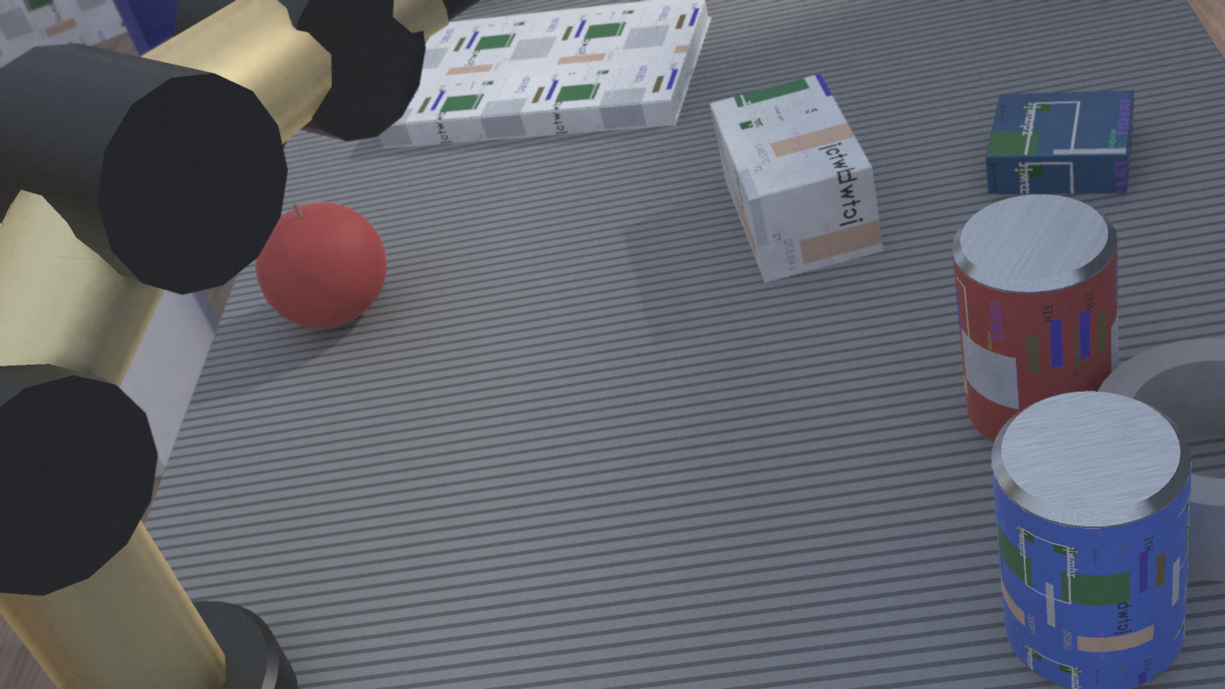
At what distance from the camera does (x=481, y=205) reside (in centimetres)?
100.4

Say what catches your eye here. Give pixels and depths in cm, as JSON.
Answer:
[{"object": "book", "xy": [555, 73], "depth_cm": 108.5}]

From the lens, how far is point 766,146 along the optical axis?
86.3 cm

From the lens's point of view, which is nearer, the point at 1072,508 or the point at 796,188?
the point at 1072,508

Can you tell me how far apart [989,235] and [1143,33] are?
39.9 cm

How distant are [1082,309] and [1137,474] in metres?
0.127

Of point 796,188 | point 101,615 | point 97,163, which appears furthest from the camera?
point 796,188

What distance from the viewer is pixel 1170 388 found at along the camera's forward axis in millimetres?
673

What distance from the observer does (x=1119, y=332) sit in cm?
76.1

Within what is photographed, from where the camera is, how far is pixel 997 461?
0.563 meters

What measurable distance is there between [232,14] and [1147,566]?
0.465 m

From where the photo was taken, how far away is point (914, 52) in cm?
103.1

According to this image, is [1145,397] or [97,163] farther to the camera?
[1145,397]

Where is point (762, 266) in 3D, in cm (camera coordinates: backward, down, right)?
(-85.4, -4.7, 9.0)

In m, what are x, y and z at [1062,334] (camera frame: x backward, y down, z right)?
(-0.654, -0.005, 0.206)

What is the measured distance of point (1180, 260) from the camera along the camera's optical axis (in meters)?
0.795

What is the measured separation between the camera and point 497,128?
1.064m

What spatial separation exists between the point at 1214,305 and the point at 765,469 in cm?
25.7
